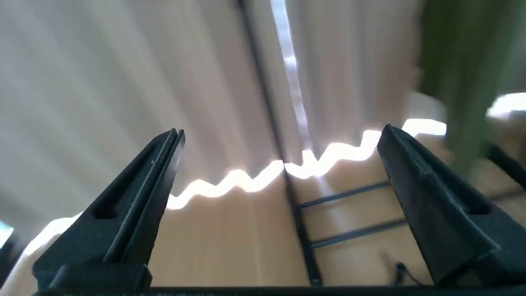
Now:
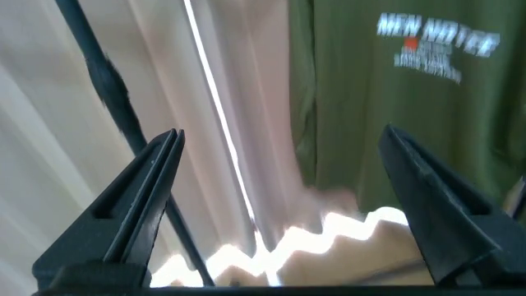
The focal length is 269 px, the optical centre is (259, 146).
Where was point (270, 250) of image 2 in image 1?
[317, 159]
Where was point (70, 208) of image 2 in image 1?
[159, 116]
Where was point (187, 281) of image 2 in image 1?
[246, 188]
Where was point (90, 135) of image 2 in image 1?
[178, 47]
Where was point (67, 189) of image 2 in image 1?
[158, 98]
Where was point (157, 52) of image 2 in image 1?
out of view
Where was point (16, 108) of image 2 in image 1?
[124, 24]
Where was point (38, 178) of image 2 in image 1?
[137, 89]
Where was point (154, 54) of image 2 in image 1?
out of view
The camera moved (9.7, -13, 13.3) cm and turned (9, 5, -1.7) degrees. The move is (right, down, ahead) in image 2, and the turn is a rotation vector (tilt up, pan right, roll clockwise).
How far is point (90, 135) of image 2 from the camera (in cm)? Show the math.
Same point in image 1: (178, 47)
Lens distortion: small
Corrected for the turn = (178, 47) rotated by (-9, -5, 1.7) degrees = (158, 88)
Disparity in x = 158 - 90 = 68 px
Pixels from centre = 158 - 259 = -101 px
Depth = (focal length * move right - pixels from centre * move ahead) / disparity = (269 * 9.7 - (-101) * 13.3) / 68 = (2609.3 - (-1343.3)) / 68 = 3952.6 / 68 = 58.1 cm
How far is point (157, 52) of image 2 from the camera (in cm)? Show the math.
Same point in image 1: out of view, so can't triangulate
Estimated depth: about 51.7 cm
